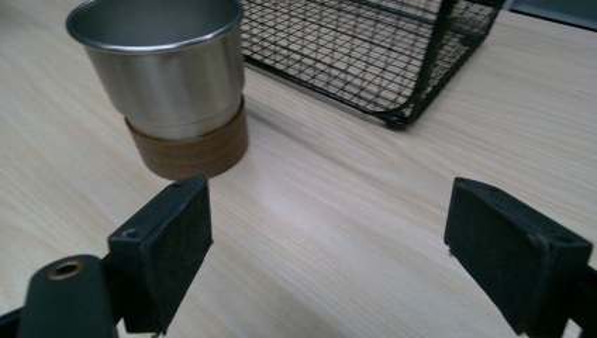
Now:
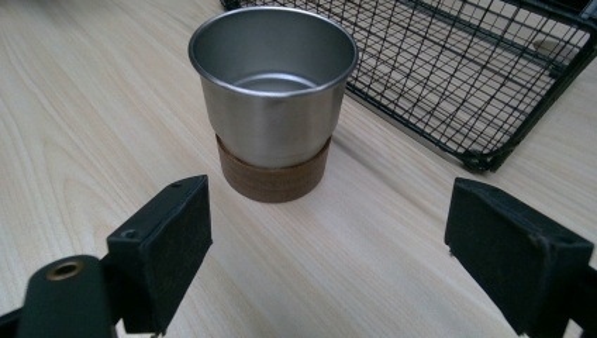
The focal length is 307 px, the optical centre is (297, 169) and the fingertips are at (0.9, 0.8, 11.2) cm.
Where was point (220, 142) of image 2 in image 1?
[128, 124]
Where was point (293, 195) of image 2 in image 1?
[214, 169]
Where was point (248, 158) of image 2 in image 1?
[156, 131]
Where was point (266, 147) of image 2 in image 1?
[171, 113]
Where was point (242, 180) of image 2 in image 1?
[157, 159]
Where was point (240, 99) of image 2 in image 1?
[131, 60]
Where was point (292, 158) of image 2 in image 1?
[201, 124]
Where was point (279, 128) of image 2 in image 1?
[179, 88]
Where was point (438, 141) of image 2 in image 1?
[358, 105]
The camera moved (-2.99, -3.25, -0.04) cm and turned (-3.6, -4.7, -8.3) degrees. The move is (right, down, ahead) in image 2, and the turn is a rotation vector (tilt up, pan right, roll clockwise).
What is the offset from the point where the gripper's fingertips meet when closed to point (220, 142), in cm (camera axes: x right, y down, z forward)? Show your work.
Match in image 1: (128, 124)
Lens distortion: small
Without the rotation = (128, 124) rotated by (3.6, 4.7, 8.3) degrees = (167, 85)
Disparity in y = 85 - 142 = -57 px
Pixels from centre = 85 - 169 = -84 px
Depth = (focal length * move down - pixels from centre * move ahead) / disparity = (307 * (-3.25) - (-84) * (-0.04)) / (-57) = (-997.75 - 3.36) / (-57) = -1001.11 / (-57) = 17.6 cm
Right of the camera = (x - centre x) * depth / focal length = (220 - 297) * 17.6 / 307 = -4.4 cm
Down from the camera = (y - centre y) * depth / focal length = (142 - 169) * 17.6 / 307 = -1.5 cm
From the fingertips = (right, down, depth) - fingertips = (-4.4, -1.5, 17.6) - (0.9, 0.8, 11.2) = (-5.3, -2.3, 6.4) cm
If I closed now, would that point be between the fingertips? no
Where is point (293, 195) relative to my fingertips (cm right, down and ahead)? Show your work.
Match in image 1: (214, 169)
Lens distortion: small
Without the rotation = (214, 169) rotated by (3.6, 4.7, 8.3) degrees = (242, 140)
Disparity in y = 140 - 195 = -55 px
Pixels from centre = 140 - 169 = -29 px
Depth = (focal length * move down - pixels from centre * move ahead) / disparity = (307 * (-3.25) - (-29) * (-0.04)) / (-55) = (-997.75 - 1.16) / (-55) = -998.91 / (-55) = 18.2 cm
Right of the camera = (x - centre x) * depth / focal length = (293 - 297) * 18.2 / 307 = -0.2 cm
Down from the camera = (y - centre y) * depth / focal length = (195 - 169) * 18.2 / 307 = 1.5 cm
From the fingertips = (right, down, depth) - fingertips = (-0.2, 1.5, 18.2) - (0.9, 0.8, 11.2) = (-1.1, 0.7, 7.0) cm
If I closed now, would that point be between the fingertips? no
